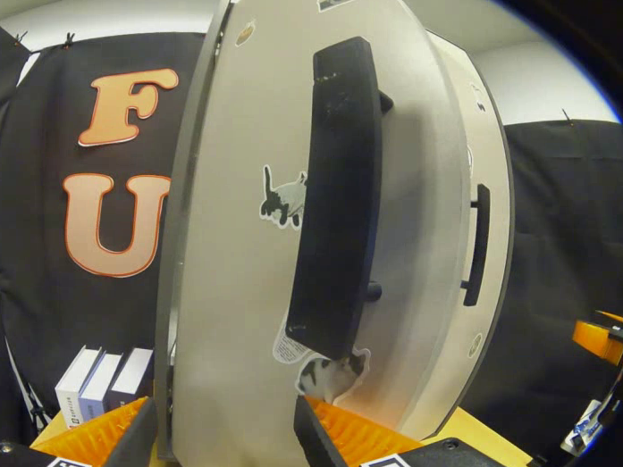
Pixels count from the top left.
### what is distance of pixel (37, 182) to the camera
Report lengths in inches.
20.0 inches.

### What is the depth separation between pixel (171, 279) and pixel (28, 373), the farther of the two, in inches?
6.5 inches.

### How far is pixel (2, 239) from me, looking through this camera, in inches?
16.5 inches.

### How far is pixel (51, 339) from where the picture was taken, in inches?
20.2 inches.

